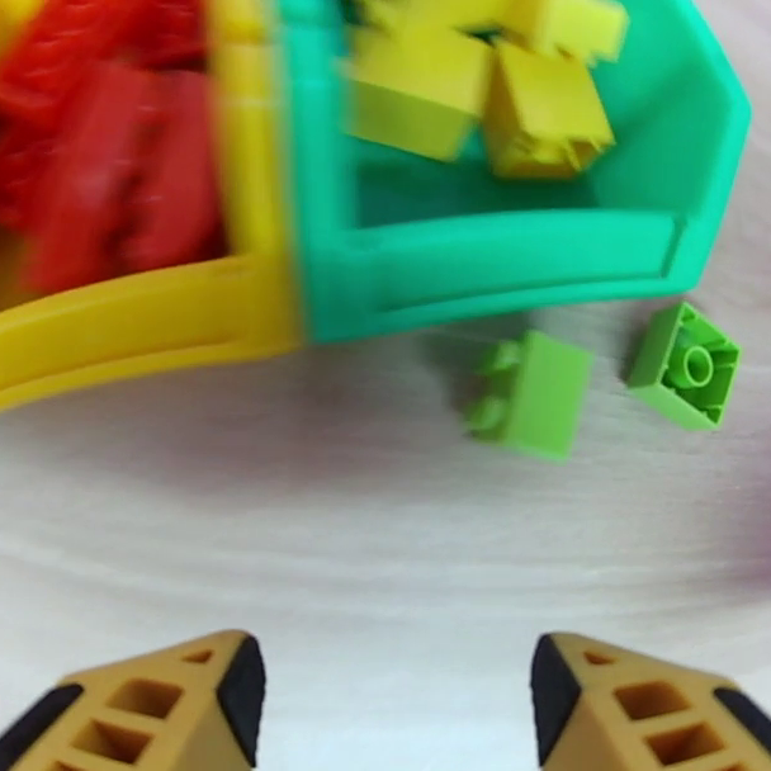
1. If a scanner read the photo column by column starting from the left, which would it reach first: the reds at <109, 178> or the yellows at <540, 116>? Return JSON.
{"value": "the reds"}
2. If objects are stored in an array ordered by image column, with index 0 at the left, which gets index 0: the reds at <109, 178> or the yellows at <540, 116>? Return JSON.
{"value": "the reds"}
